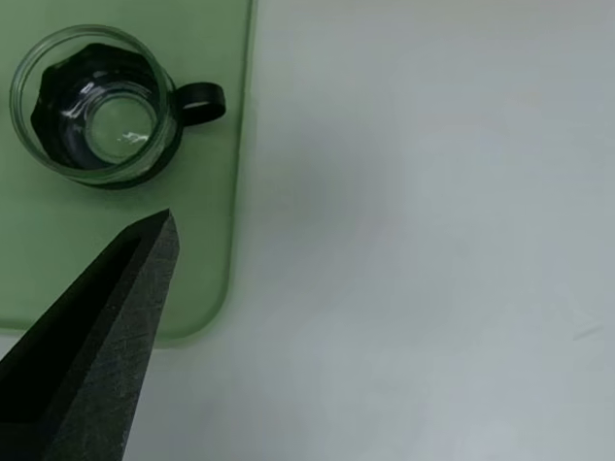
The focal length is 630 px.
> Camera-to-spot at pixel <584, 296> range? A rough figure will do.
34cm, roughly.
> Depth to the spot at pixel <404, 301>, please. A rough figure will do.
35cm, roughly.
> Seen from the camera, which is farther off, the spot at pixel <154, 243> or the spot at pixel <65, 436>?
The spot at pixel <154, 243> is more distant.
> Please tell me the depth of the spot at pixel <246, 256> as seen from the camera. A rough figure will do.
Close to 35cm.
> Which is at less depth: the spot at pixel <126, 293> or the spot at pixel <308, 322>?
That would be the spot at pixel <126, 293>.
